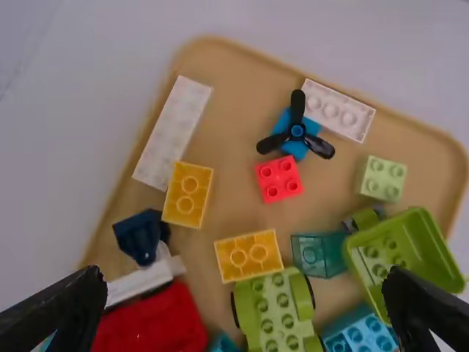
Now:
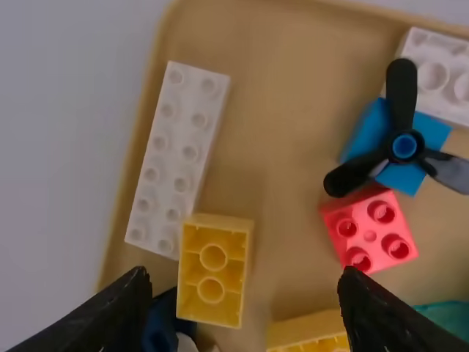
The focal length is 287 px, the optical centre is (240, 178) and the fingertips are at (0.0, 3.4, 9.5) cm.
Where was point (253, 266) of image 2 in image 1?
[211, 201]
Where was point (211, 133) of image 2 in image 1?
[198, 116]
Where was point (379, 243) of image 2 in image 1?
[282, 181]
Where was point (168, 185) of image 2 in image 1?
[167, 143]
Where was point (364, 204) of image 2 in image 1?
[276, 161]
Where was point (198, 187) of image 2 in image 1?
[185, 145]
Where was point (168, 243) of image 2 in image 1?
[160, 177]
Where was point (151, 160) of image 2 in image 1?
[159, 127]
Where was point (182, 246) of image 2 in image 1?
[172, 176]
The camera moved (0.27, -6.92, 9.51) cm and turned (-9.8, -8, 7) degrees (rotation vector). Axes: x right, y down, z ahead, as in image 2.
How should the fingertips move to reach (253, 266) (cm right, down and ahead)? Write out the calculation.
Match in image 1: (211, 201)
Lens distortion: small
With the camera's turn undone = (211, 201) rotated by (9.8, 8, -7) degrees = (251, 153)
Shift in y = 153 - 266 = -113 px
Pixels from centre = 153 - 178 = -25 px
Depth = (focal length * move down - pixels from centre * move ahead) / shift = (287 * (-6.92) - (-25) * 9.51) / (-113) = (-1986.04 - (-237.75)) / (-113) = -1748.29 / (-113) = 15.5 cm
Right of the camera = (x - centre x) * depth / focal length = (253 - 240) * 15.5 / 287 = 0.7 cm
Down from the camera = (y - centre y) * depth / focal length = (266 - 178) * 15.5 / 287 = 4.8 cm
Offset = (right, down, depth) - fingertips = (0.7, 4.8, 15.5) - (0.0, 3.4, 9.5) = (0.7, 1.4, 6.0) cm
Between the fingers? no
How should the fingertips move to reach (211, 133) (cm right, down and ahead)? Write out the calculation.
Match in image 1: (198, 116)
Lens distortion: small
With the camera's turn undone = (198, 116) rotated by (9.8, 8, -7) degrees = (227, 67)
Shift in y = 67 - 133 = -66 px
Pixels from centre = 67 - 178 = -111 px
Depth = (focal length * move down - pixels from centre * move ahead) / shift = (287 * (-6.92) - (-111) * 9.51) / (-66) = (-1986.04 - (-1055.61)) / (-66) = -930.43 / (-66) = 14.1 cm
Right of the camera = (x - centre x) * depth / focal length = (211 - 240) * 14.1 / 287 = -1.4 cm
Down from the camera = (y - centre y) * depth / focal length = (133 - 178) * 14.1 / 287 = -2.2 cm
Offset = (right, down, depth) - fingertips = (-1.4, -2.2, 14.1) - (0.0, 3.4, 9.5) = (-1.4, -5.6, 4.6) cm
Between the fingers? no
